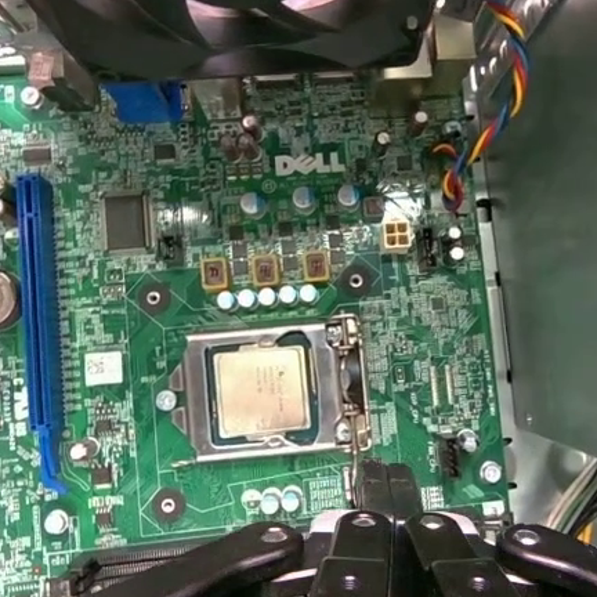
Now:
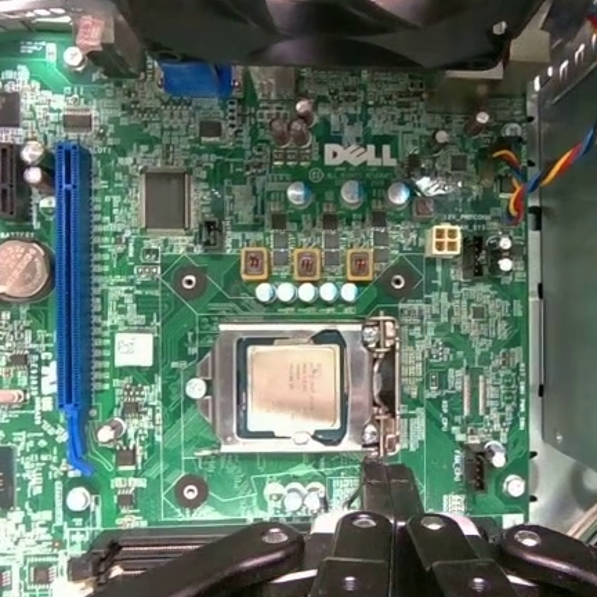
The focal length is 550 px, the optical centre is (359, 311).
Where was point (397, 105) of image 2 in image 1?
[341, 114]
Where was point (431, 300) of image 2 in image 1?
[391, 295]
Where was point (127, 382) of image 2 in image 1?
[99, 400]
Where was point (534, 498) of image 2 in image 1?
[513, 485]
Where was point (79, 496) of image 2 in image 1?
[57, 519]
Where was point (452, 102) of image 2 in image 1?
[393, 107]
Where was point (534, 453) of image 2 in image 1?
[508, 440]
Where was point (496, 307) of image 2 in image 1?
[455, 297]
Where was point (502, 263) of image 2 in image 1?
[454, 252]
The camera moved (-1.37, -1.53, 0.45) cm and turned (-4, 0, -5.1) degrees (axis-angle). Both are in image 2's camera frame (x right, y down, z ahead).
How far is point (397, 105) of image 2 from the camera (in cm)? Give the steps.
Same point in image 1: (341, 114)
Lens distortion: small
Corrected for the turn = (341, 114) rotated by (4, 0, 5.1) degrees = (360, 69)
Shift in x = 360 − 397 = -37 px
Pixels from centre = 360 − 359 = 1 px
Depth = (focal length × move right − pixels from centre × move ahead) / shift = (550 × (-1.37) − 1 × 0.45) / (-37) = (-753.5 − 0.45) / (-37) = -753.95 / (-37) = 20.4 cm
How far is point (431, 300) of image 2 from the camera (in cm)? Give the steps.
Same point in image 1: (391, 295)
Lens distortion: small
Corrected for the turn = (391, 295) rotated by (4, 0, 5.1) degrees = (394, 259)
Shift in y = 259 − 300 = -41 px
Pixels from centre = 259 − 311 = -52 px
Depth = (focal length × move down − pixels from centre × move ahead) / shift = (550 × (-1.53) − (-52) × 0.45) / (-41) = (-841.5 − (-23.4)) / (-41) = -818.1 / (-41) = 20.0 cm
